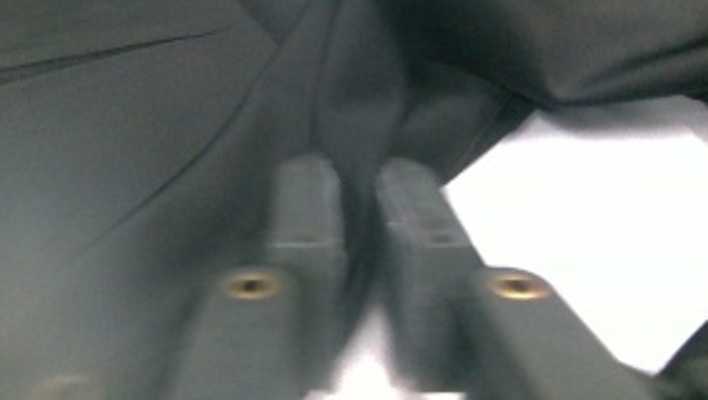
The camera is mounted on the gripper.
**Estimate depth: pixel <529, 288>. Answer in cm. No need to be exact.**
It's 7 centimetres away.

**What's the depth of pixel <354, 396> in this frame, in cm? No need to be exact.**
Pixel <354, 396> sits about 9 centimetres away.

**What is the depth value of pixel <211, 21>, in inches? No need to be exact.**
That's 6 inches.

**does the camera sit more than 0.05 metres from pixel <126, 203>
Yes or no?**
Yes

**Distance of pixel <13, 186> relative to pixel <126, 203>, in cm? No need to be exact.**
That's roughly 3 centimetres.

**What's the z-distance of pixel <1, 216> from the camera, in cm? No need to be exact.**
10 centimetres, roughly.

